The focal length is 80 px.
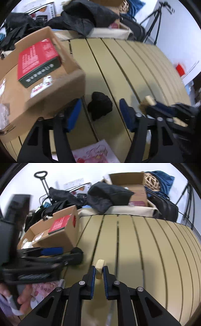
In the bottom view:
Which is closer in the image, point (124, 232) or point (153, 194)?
point (124, 232)

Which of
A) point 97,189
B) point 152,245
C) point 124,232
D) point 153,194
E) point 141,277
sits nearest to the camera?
point 141,277

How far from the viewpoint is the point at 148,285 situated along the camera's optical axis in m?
0.118

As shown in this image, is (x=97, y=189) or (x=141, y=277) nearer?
(x=141, y=277)

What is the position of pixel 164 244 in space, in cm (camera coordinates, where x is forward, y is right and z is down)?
(16.8, 19.2, -1.1)

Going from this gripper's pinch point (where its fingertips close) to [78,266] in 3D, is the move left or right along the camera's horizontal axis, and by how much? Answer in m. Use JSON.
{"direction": "left", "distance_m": 0.049}

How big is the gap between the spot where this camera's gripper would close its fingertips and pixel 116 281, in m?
0.054

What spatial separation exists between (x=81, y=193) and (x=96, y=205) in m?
0.486

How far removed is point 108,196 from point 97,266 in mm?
294

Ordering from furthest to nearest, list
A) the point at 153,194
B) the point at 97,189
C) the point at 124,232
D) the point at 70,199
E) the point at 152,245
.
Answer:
the point at 70,199, the point at 153,194, the point at 97,189, the point at 124,232, the point at 152,245

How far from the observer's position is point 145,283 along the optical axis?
12.3 cm

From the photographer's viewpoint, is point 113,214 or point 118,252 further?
point 113,214

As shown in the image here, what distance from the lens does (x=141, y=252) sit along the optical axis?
6.70 inches

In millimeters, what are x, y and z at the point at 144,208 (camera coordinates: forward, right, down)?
(286, 217, -189)

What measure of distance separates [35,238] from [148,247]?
509 mm

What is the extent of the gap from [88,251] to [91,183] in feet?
2.475

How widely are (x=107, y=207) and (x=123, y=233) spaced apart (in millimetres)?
153

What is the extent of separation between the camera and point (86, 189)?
0.573 meters

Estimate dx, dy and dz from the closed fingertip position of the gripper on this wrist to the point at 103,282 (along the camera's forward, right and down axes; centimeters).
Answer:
(1.4, 0.8, 3.2)

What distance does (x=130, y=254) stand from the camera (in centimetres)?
17.3

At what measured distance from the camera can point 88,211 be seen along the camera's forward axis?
34.3cm

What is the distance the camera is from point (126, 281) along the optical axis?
0.136 meters

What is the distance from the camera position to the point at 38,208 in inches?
21.35

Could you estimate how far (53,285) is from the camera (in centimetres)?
13.0

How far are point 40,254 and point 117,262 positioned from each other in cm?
17.1

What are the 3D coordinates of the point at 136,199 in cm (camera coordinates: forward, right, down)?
(35.3, 22.4, -28.9)

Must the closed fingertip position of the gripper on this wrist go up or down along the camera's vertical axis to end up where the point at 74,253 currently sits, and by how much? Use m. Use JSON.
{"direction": "up", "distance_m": 0.026}
